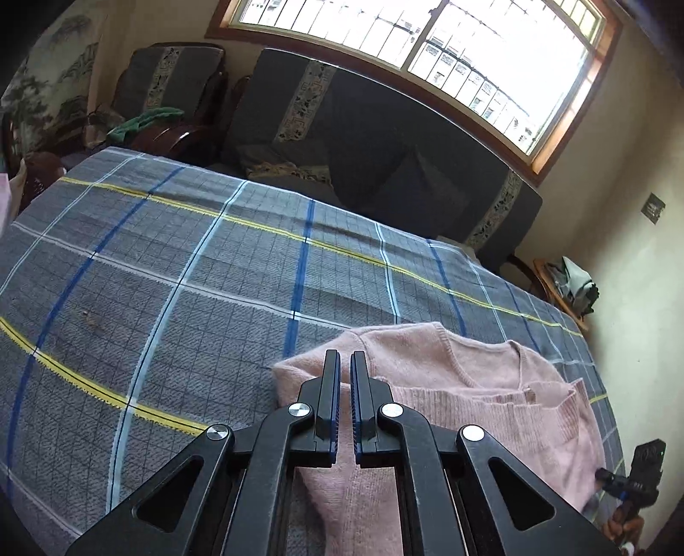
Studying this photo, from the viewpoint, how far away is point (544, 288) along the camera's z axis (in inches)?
39.96

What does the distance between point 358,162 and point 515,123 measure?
45.24 inches

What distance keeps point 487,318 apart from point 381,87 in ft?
3.233

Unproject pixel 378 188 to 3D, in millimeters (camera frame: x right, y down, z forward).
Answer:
(151, -432, 1059)

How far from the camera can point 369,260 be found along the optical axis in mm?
325

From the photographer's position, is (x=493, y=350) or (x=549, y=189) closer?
(x=493, y=350)

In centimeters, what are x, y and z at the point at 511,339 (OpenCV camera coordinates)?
(26.7, 7.9, 35.3)

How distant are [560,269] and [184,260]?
1.766 metres

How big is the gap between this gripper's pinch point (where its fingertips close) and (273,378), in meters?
0.076

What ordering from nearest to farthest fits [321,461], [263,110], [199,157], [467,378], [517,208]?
[321,461], [467,378], [199,157], [263,110], [517,208]

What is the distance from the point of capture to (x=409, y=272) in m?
0.340

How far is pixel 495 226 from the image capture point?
3.830ft

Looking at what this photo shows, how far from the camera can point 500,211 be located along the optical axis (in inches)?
44.01

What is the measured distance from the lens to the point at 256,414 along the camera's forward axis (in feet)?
0.512

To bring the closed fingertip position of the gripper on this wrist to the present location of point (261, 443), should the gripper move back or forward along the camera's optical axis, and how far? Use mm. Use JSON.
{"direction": "back", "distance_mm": 70}

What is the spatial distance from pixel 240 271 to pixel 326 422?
0.629 ft

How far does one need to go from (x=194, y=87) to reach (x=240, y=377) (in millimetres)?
1220

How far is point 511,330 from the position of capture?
37.1 centimetres

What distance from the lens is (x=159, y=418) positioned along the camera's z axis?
12.2 centimetres

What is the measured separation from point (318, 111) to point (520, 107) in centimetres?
129.7

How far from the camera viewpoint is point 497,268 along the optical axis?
52.39 inches

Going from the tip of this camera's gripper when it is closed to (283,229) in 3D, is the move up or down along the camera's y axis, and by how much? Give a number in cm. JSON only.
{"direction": "up", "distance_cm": 10.5}

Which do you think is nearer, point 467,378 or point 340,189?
point 467,378

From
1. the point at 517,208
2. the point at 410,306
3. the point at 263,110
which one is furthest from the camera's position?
the point at 517,208

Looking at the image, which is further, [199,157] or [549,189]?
[549,189]

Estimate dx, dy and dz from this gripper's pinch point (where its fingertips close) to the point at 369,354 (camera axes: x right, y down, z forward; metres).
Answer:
(0.021, 0.017, 0.076)

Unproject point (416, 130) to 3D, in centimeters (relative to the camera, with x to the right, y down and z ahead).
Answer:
(30.5, -66.4, 92.6)
